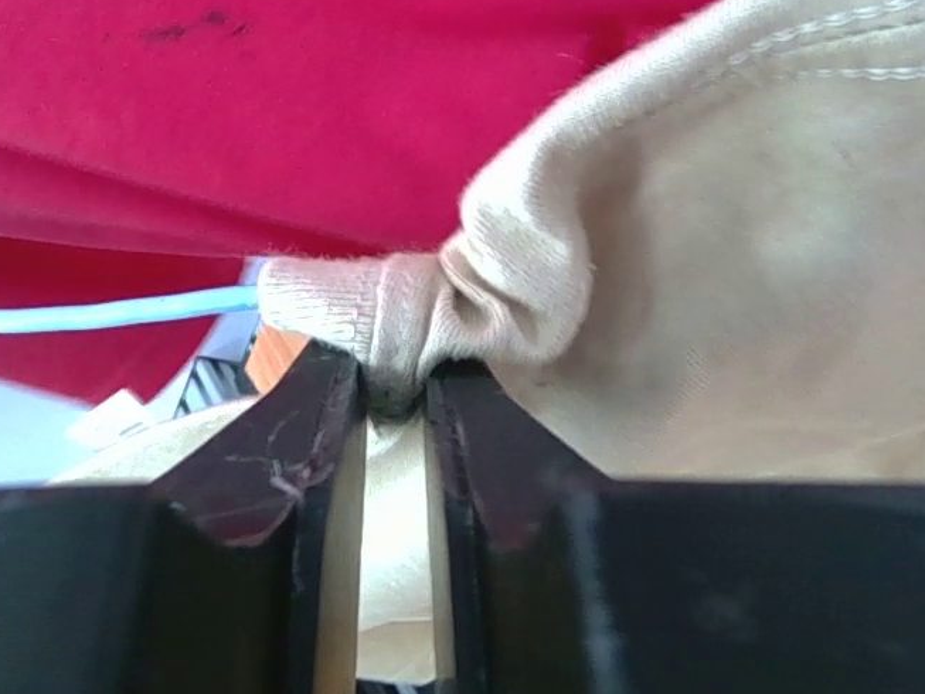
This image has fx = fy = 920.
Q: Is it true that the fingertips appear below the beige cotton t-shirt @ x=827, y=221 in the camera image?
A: Yes.
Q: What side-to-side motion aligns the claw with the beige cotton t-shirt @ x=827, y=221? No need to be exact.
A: About 7 centimetres right, I think.
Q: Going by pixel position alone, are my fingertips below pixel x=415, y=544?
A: No.
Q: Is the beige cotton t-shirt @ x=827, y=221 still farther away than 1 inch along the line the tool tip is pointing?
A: no
